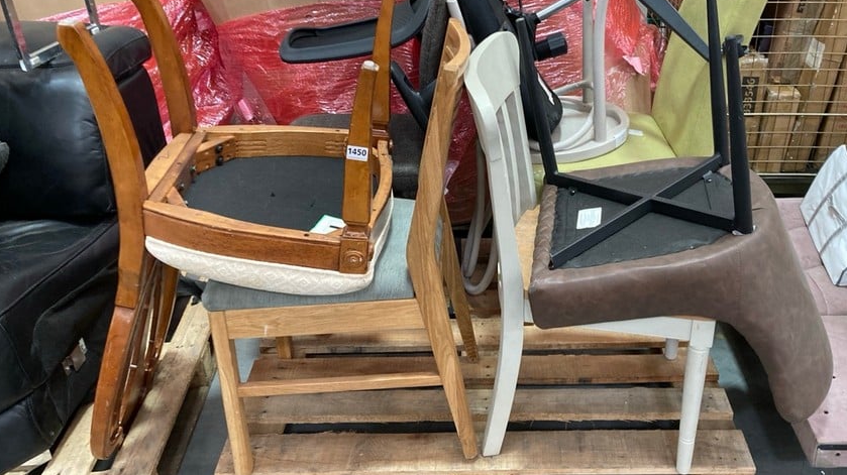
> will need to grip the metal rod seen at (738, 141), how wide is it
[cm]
Around 2.9 cm
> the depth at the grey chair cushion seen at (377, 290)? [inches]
Around 75.0 in
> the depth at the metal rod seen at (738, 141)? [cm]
Around 181.7 cm
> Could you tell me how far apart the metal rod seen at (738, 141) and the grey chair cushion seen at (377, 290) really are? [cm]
Around 71.8 cm
